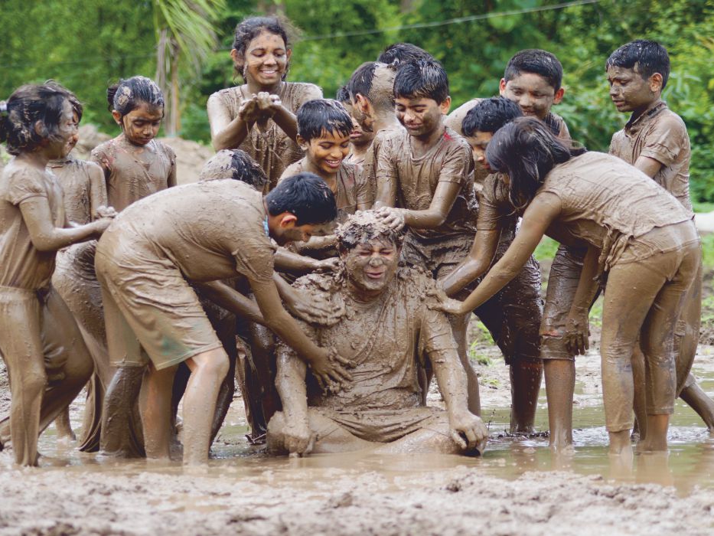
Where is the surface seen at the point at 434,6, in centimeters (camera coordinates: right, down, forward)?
(136, -460, 3763)

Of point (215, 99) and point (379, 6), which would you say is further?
point (379, 6)

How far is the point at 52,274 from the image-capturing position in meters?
12.5

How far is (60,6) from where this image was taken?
4221 cm

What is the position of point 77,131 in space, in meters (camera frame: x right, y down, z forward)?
(-1.77, -0.86, 13.50)

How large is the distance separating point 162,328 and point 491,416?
16.8 feet

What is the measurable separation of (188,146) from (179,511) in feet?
79.7

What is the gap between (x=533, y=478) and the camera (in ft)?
36.5

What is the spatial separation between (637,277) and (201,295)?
2972mm

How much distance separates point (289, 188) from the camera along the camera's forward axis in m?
12.2

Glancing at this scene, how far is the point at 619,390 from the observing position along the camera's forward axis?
12.4 meters

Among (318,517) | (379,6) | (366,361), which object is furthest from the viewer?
(379,6)

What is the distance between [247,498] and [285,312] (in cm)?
277

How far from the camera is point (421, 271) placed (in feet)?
45.8

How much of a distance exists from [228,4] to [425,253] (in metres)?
25.5

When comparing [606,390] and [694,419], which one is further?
[694,419]

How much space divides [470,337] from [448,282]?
33.3 feet

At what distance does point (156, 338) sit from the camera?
1219cm

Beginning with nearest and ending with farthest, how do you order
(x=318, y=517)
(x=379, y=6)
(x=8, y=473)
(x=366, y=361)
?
1. (x=318, y=517)
2. (x=8, y=473)
3. (x=366, y=361)
4. (x=379, y=6)

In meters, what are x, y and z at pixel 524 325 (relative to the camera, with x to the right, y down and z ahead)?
(1.16, 0.40, 14.75)

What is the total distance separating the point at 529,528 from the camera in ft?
29.7

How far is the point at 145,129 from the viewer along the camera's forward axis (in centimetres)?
1445

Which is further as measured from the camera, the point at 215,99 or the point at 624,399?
the point at 215,99
